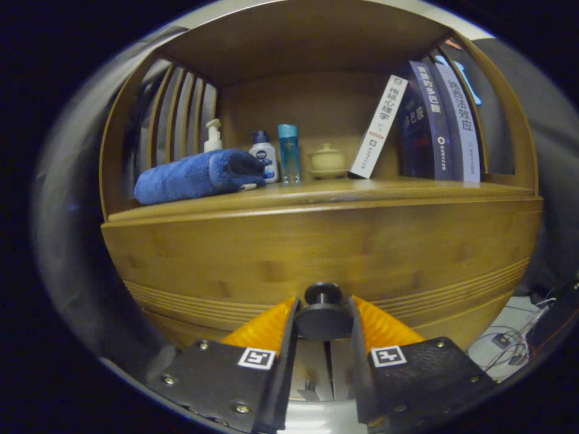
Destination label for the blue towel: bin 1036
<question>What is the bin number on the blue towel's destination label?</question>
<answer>Bin 1036</answer>
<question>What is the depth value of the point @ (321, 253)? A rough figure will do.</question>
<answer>13 cm</answer>
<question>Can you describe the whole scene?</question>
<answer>A two-jawed gripper with orange inner parts and black-and-white markers faces a piece of wooden furniture, with a dark round object between its jaws. On the shelf are a blue towel, some bottles, a small lidded pot and several upright or leaning books. Some cables are visible at the lower right.</answer>
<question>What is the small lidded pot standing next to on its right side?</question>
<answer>It is next to a leaning white book.</answer>
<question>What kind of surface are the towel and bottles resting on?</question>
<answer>A wooden shelf</answer>
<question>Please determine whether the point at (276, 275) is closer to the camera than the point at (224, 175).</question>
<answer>Yes</answer>
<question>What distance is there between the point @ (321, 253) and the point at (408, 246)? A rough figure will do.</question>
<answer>6 cm</answer>
